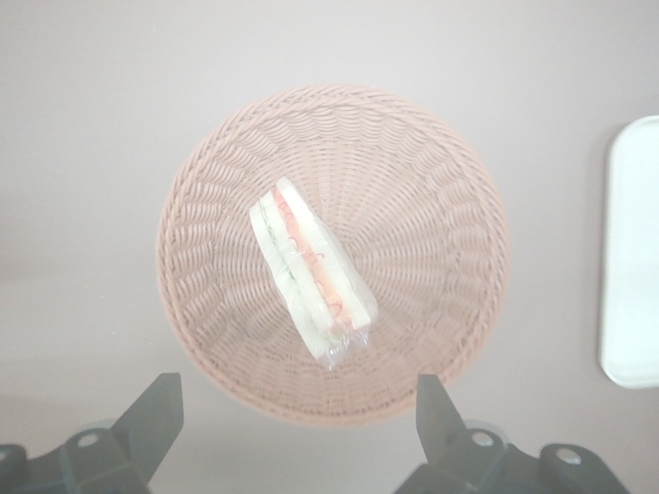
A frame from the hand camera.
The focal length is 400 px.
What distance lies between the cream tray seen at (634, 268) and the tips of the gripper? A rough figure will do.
382 millimetres
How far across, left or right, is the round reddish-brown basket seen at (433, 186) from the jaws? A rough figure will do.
Right 103 millimetres
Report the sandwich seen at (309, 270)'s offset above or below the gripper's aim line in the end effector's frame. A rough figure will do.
Up 18 millimetres
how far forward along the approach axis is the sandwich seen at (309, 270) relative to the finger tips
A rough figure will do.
130 millimetres
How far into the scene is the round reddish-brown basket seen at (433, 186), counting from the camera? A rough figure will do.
356 millimetres
